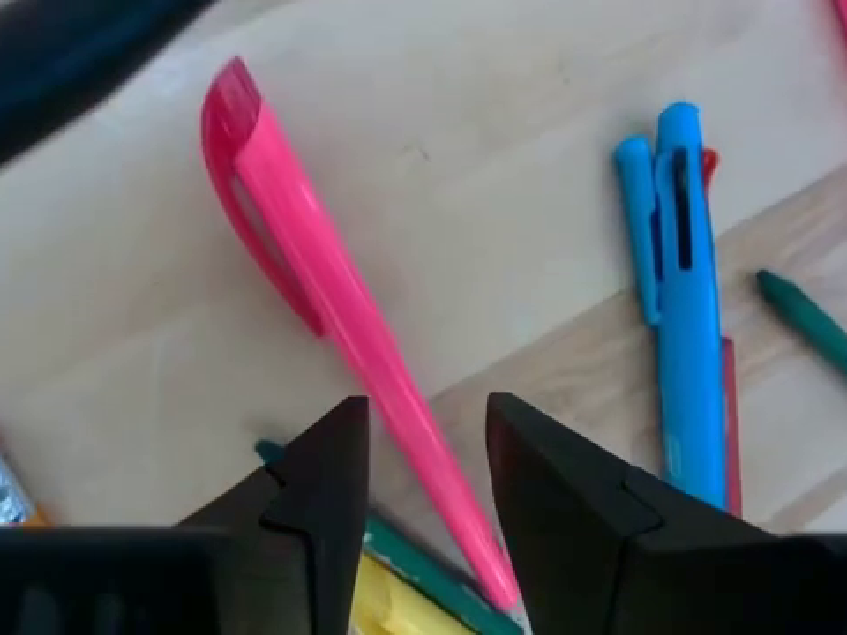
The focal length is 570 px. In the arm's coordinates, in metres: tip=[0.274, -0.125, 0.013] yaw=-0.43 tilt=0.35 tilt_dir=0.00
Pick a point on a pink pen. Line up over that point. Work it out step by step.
Pink pen: pixel (323, 283)
Going straight down, the gripper lands at: (403, 397)
Offset right in the image ≈ -0.017 m
Offset up in the image ≈ 0.025 m
Image right, in the arm's axes = (cos(yaw), sin(yaw)) = (cos(-0.43), sin(-0.43)) = (0.909, -0.417)
Image up, in the arm's axes = (-sin(yaw), cos(yaw)) = (0.417, 0.909)
Move = offset right * image right + offset up * image up = -0.017 * (0.909, -0.417) + 0.025 * (0.417, 0.909) = (-0.005, 0.030) m
Goal = tip + move = (0.274, -0.125) + (-0.005, 0.030) = (0.269, -0.095) m
Length of the move = sqrt((-0.005)^2 + 0.030^2) = 0.030 m
Lined up before the move (within 0.02 m)? 0.030 >= 0.02, so no
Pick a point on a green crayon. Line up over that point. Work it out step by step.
Green crayon: pixel (844, 353)
Going straight down, the gripper lands at: (403, 397)
Offset right in the image ≈ 0.128 m
Offset up in the image ≈ 0.000 m
Image right, in the arm's axes = (cos(yaw), sin(yaw)) = (cos(-0.43), sin(-0.43)) = (0.909, -0.417)
Image up, in the arm's axes = (-sin(yaw), cos(yaw)) = (0.417, 0.909)
Move = offset right * image right + offset up * image up = 0.128 * (0.909, -0.417) + 0.000 * (0.417, 0.909) = (0.116, -0.053) m
Goal = tip + move = (0.274, -0.125) + (0.116, -0.053) = (0.390, -0.178) m
Length of the move = sqrt(0.116^2 + (-0.053)^2) = 0.128 m
Lined up before the move (within 0.02 m)? 0.128 >= 0.02, so no
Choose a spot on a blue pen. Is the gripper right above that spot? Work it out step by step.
Blue pen: pixel (685, 300)
Going straight down, the gripper lands at: (403, 397)
Offset right in the image ≈ 0.069 m
Offset up in the image ≈ 0.018 m
Image right, in the arm's axes = (cos(yaw), sin(yaw)) = (cos(-0.43), sin(-0.43)) = (0.909, -0.417)
Image up, in the arm's axes = (-sin(yaw), cos(yaw)) = (0.417, 0.909)
Move = offset right * image right + offset up * image up = 0.069 * (0.909, -0.417) + 0.018 * (0.417, 0.909) = (0.070, -0.012) m
Goal = tip + move = (0.274, -0.125) + (0.070, -0.012) = (0.344, -0.137) m
Length of the move = sqrt(0.070^2 + (-0.012)^2) = 0.071 m
Lined up (within 0.02 m)? 0.071 >= 0.02, so no
